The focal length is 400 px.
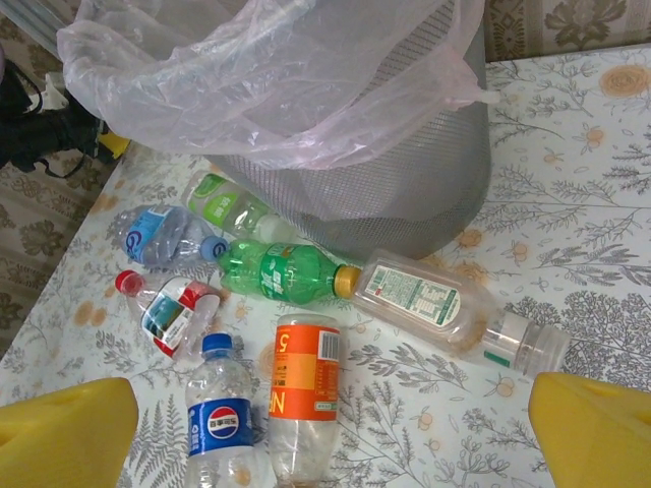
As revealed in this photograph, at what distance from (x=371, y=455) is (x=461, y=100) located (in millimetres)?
283

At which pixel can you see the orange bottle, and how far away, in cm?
[306,390], 32.0 cm

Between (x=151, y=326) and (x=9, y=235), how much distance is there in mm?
421

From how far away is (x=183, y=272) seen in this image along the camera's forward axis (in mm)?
531

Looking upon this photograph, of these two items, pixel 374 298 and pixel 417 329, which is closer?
pixel 417 329

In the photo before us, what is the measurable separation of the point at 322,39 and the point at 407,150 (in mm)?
108

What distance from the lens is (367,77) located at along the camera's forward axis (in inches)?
7.11

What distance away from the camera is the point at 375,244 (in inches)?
13.46

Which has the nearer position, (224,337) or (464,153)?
(464,153)

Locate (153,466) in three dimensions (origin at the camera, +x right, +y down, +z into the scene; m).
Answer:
(-0.187, 0.238, 0.420)

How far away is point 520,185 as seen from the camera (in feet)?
1.232

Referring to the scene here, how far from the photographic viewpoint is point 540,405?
0.090m

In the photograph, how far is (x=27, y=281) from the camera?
0.703 meters

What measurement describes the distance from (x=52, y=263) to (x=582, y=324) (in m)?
0.831

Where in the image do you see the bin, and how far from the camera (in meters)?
(407, 194), 0.284 meters

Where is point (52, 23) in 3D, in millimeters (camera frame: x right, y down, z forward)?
(-468, -372, 665)

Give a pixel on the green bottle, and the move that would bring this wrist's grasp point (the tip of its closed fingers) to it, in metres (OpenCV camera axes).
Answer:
(280, 272), offset (-0.047, -0.008, 0.286)

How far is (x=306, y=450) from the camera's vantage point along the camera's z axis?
312 millimetres

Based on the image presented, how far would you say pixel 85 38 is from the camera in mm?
240

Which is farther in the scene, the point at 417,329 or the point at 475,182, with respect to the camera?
the point at 475,182
